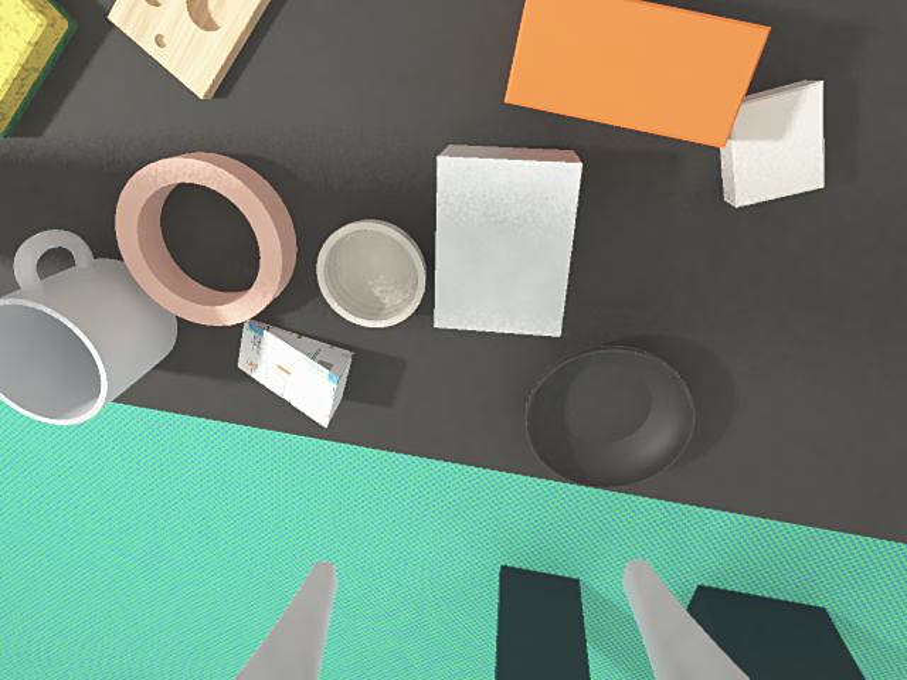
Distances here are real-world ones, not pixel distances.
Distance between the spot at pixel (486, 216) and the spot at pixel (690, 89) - 4.2 inches
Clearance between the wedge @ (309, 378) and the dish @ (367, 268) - 1.4 inches
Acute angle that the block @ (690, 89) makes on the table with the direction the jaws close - 10 degrees
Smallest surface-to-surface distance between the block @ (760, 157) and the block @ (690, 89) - 0.2 inches
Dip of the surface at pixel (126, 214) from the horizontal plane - 0 degrees
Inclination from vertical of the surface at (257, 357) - 66 degrees
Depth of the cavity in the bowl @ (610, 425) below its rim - 0.9 inches
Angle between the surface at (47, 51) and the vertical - 1 degree
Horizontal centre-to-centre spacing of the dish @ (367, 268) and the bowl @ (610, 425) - 6.8 inches
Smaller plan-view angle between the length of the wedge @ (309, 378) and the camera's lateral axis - 17 degrees
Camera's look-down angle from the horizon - 64 degrees
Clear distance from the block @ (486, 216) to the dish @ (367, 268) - 0.4 inches
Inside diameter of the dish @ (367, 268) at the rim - 2.2 inches
